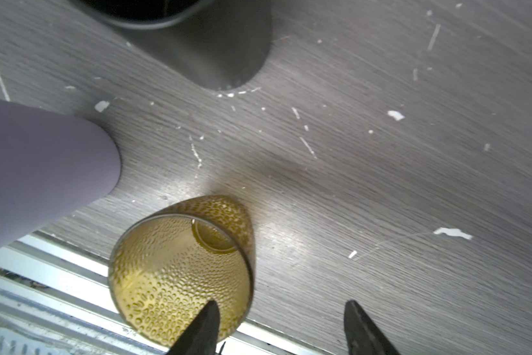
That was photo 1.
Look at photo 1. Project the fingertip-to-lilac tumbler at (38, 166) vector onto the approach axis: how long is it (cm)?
4.3 centimetres

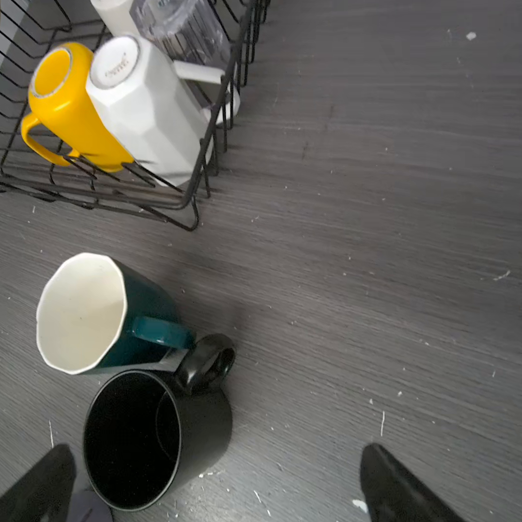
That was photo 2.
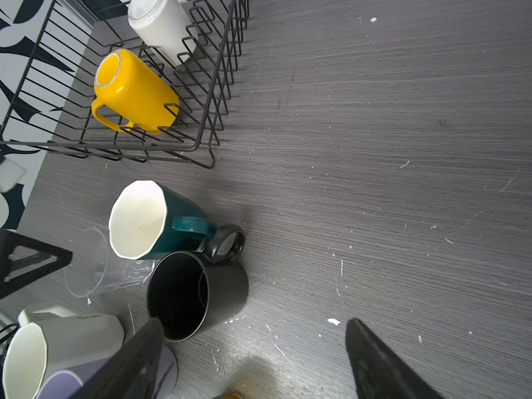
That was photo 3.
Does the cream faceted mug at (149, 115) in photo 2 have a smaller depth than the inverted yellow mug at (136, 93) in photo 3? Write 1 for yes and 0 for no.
1

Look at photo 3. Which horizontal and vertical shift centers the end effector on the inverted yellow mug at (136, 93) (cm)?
17.3 centimetres left, then 7.3 centimetres up

